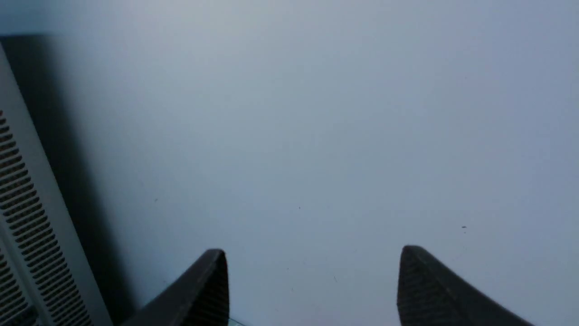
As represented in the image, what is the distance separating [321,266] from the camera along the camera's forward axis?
27.09 inches

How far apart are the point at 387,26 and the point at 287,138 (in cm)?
21.8

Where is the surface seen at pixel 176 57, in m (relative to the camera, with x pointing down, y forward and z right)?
(-0.173, 0.631, -0.187)

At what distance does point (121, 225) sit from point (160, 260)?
136 mm

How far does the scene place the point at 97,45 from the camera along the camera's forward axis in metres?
0.725

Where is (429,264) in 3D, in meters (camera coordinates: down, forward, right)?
(0.023, 0.102, 0.032)

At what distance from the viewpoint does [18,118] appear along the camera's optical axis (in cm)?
85.4

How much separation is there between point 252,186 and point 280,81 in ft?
0.676

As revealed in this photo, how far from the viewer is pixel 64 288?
0.985 metres

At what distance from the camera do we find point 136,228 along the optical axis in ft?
3.257

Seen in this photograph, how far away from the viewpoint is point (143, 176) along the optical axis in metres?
0.859

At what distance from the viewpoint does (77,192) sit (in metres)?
1.080

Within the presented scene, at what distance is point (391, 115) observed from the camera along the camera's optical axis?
0.481 m

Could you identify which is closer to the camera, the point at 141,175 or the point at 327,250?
the point at 327,250

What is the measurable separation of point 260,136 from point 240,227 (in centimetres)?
21.6

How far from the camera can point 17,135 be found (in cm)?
85.5

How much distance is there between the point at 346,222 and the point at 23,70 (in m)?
0.807

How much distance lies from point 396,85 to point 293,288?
0.453 metres

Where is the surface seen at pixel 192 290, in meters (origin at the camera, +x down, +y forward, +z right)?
(0.026, 0.091, -0.023)

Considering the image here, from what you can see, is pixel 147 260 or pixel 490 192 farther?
pixel 147 260

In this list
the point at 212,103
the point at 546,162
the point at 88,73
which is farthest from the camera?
the point at 88,73

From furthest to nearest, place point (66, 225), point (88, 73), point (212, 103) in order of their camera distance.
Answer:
point (66, 225), point (88, 73), point (212, 103)

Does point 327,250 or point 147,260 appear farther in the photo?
point 147,260
